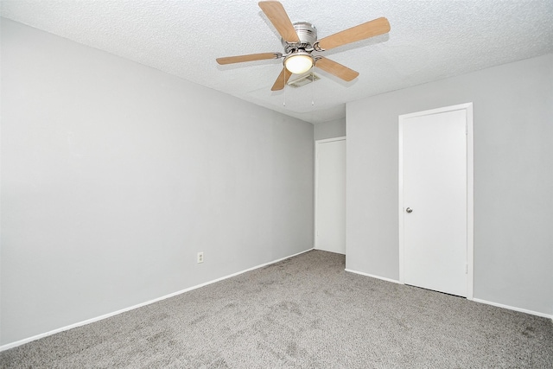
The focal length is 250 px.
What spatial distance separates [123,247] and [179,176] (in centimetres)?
90

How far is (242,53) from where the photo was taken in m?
2.28

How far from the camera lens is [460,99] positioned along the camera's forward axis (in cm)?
276

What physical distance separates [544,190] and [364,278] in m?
2.03

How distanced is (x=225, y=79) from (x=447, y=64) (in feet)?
7.63

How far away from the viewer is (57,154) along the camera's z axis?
2.06 meters

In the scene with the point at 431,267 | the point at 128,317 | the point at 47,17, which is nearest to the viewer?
the point at 47,17

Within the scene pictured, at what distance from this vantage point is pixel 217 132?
10.7ft

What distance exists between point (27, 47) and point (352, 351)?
3.37 metres

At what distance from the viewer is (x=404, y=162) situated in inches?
123

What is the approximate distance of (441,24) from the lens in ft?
6.26

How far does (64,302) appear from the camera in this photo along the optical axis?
2090 mm

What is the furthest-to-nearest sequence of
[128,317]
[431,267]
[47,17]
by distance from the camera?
[431,267] → [128,317] → [47,17]

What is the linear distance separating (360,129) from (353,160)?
0.44m

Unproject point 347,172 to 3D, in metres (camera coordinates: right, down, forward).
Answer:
(1.03, -0.17, 3.62)

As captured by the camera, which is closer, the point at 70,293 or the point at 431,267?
the point at 70,293

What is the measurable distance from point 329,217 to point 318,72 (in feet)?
9.09

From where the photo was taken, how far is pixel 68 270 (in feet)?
6.92

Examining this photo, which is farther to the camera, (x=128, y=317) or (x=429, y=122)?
(x=429, y=122)

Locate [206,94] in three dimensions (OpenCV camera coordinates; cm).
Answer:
(-88, -112, 313)

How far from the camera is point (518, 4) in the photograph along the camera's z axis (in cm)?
170

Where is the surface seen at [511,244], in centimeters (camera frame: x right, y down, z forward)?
(231, 59, 247)

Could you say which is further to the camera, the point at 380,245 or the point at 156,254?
the point at 380,245
